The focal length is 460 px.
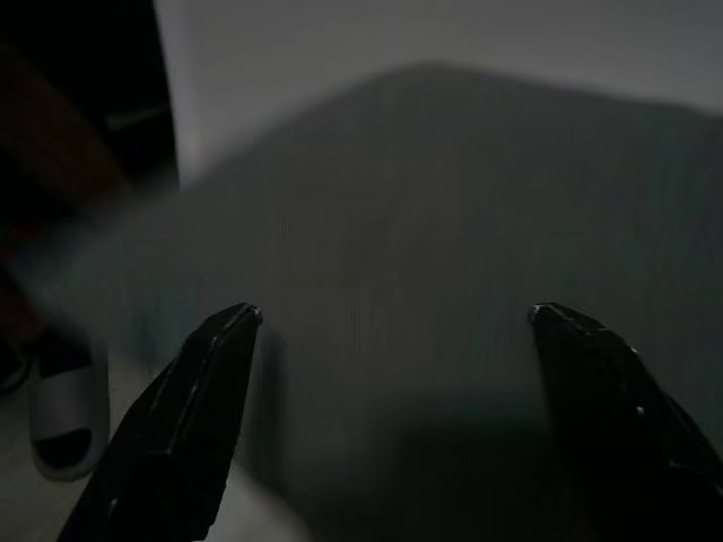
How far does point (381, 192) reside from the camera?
15.9 cm

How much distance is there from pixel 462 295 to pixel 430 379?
0.025 meters

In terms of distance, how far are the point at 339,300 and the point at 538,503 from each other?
6.9 centimetres

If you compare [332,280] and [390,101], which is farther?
[390,101]

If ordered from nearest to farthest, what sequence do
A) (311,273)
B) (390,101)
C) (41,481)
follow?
1. (311,273)
2. (390,101)
3. (41,481)

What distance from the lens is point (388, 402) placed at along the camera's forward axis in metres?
0.113

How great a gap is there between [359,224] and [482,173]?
0.152 feet

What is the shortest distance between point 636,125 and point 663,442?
0.143 meters

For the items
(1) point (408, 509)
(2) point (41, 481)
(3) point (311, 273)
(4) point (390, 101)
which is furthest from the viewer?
(2) point (41, 481)

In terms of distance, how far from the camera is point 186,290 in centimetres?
14.6

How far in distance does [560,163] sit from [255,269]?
10.8cm

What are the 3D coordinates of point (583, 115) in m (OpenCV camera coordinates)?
(0.085, -0.061, 0.179)

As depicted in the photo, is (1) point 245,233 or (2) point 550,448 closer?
(2) point 550,448

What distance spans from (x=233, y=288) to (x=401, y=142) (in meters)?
0.086

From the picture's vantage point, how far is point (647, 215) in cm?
13.5

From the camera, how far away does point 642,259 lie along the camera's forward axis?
12.4 cm

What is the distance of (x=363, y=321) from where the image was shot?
4.95 inches

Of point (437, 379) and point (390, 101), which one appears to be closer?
point (437, 379)

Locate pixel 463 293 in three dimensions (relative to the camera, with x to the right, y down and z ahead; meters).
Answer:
(0.027, 0.006, 0.125)

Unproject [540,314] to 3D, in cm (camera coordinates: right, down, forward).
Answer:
(3.8, 0.9, 10.0)

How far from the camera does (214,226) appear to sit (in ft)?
0.532

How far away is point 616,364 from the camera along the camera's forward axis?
0.259 ft

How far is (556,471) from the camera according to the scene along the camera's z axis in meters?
0.097
